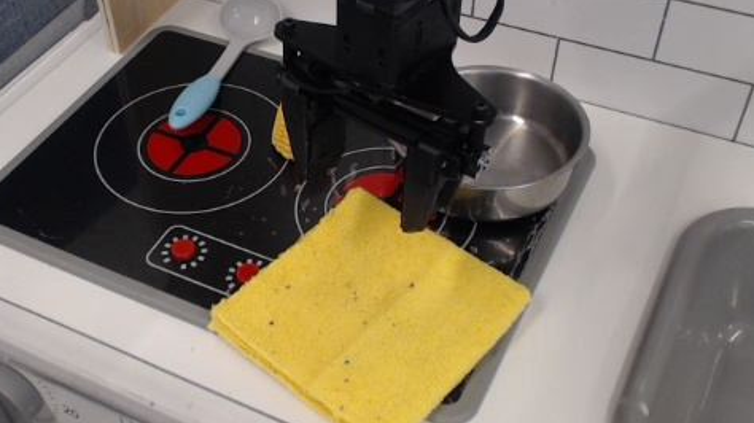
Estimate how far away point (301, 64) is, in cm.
39.9
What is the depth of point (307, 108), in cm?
40.0
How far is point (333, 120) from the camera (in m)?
0.420
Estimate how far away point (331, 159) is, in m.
0.435
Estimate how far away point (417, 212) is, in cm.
38.9
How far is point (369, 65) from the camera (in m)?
0.365
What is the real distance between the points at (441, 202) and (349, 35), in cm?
8.8
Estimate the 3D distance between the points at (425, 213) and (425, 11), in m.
0.081
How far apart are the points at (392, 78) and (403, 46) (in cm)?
1.3
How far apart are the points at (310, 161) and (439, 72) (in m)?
0.075
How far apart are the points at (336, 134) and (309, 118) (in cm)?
2.7
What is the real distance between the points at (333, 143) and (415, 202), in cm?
6.1
